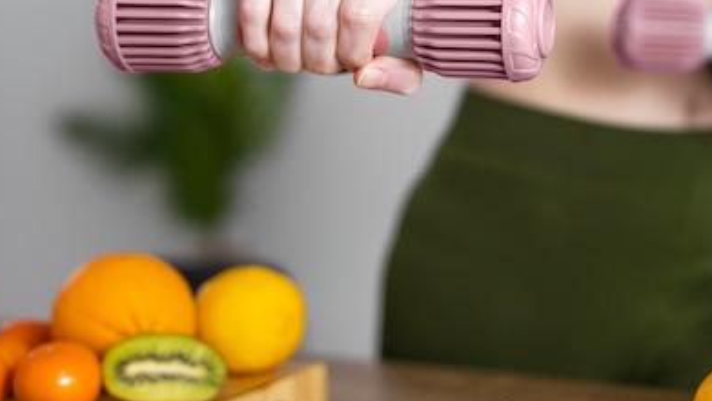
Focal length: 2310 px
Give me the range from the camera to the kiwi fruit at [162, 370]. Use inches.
51.3 in from the camera.
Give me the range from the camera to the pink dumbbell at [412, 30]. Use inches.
48.0 in from the camera.
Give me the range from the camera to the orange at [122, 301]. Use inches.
52.8 in from the camera.
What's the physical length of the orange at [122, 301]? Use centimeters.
Somewhere around 8.2 cm.
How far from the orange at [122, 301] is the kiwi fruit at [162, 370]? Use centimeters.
~6.0 cm
